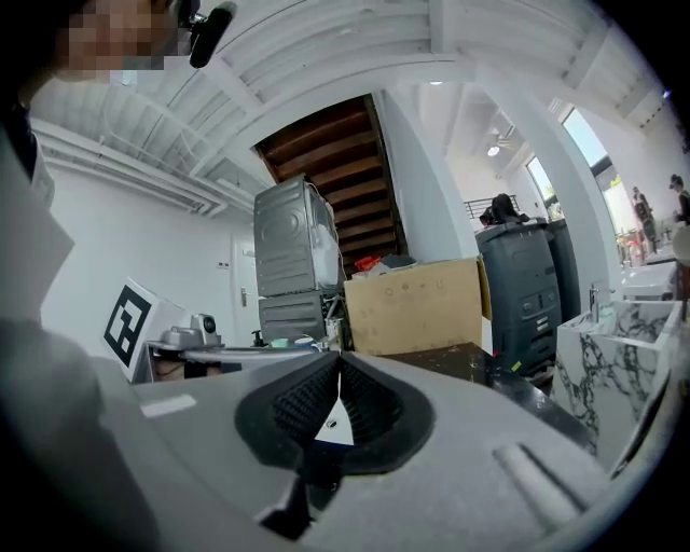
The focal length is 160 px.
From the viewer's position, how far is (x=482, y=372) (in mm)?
284

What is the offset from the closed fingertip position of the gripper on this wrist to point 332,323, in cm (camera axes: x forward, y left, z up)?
(47.0, 3.1, -13.5)

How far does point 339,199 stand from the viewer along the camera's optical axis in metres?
1.92

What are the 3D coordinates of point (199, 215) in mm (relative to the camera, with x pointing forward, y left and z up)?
(1890, 2139, 862)

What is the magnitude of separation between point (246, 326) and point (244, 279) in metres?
0.80

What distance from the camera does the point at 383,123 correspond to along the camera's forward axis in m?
1.37

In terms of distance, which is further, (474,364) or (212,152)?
(212,152)

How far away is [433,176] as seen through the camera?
2.496ft

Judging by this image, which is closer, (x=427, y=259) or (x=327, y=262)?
(x=327, y=262)

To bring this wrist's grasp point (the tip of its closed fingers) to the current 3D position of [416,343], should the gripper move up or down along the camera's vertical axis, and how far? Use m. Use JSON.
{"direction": "down", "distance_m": 0.208}

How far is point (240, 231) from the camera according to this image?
2640mm

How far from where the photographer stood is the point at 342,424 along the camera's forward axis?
38.2 cm

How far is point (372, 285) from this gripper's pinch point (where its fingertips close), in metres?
0.49

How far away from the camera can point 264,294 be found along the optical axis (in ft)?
3.44

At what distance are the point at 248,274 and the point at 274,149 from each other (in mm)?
2091

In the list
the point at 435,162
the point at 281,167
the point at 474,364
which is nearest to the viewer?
the point at 474,364

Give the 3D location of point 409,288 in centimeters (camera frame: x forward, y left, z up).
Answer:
(54.6, -23.2, -5.6)

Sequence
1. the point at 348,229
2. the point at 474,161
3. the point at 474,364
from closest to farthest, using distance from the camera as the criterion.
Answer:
the point at 474,364 < the point at 348,229 < the point at 474,161

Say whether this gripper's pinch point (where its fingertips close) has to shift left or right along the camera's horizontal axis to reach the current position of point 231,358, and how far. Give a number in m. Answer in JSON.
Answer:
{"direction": "left", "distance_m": 0.072}

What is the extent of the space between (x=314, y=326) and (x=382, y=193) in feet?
5.71

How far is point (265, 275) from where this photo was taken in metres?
1.06

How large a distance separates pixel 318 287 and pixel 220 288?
6.807 ft

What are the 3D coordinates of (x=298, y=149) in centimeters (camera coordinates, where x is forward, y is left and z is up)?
(147.8, 48.5, 133.5)

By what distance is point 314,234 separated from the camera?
3.419 ft

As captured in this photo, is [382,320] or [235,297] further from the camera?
[235,297]

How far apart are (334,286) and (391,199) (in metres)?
1.43

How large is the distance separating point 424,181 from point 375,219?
1297mm
